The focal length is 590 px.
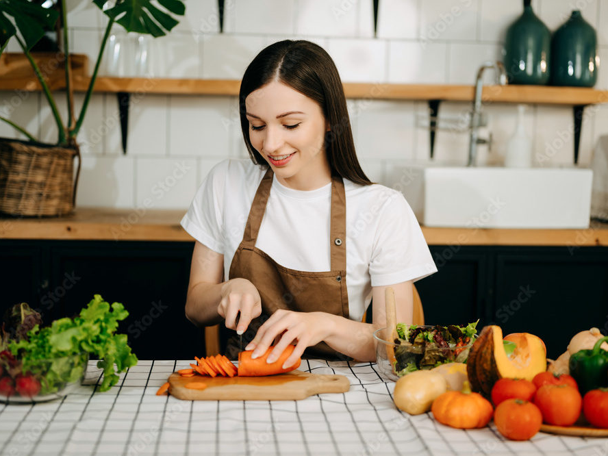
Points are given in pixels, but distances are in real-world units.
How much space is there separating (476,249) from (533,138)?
0.77 meters

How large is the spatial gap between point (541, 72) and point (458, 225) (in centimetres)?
83

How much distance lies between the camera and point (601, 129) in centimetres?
260

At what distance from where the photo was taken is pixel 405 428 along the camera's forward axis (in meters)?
0.83

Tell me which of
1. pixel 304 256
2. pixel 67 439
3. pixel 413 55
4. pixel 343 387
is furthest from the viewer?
pixel 413 55

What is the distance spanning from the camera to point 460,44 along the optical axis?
251cm

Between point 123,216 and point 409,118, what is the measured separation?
4.13 feet

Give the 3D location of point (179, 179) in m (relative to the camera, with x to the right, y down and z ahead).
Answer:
(-0.53, -0.21, 2.50)

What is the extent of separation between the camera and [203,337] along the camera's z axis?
6.82 ft

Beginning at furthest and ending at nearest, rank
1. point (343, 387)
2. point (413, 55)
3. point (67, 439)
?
1. point (413, 55)
2. point (343, 387)
3. point (67, 439)

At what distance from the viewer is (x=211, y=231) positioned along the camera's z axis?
1540 millimetres

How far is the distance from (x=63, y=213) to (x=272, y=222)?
101 centimetres

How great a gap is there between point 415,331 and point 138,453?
0.50 metres

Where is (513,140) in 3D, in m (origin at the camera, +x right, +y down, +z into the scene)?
(0.83, -0.35, 2.35)

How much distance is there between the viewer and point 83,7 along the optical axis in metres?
2.39

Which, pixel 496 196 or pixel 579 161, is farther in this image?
pixel 579 161

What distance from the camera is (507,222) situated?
2094mm

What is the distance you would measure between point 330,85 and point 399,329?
1.94 ft

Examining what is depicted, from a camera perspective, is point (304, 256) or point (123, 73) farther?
point (123, 73)

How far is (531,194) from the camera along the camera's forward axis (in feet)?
6.83

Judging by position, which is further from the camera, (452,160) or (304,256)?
(452,160)

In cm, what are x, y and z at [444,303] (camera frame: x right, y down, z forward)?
(51, 28, 215)

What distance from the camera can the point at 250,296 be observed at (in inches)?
42.7
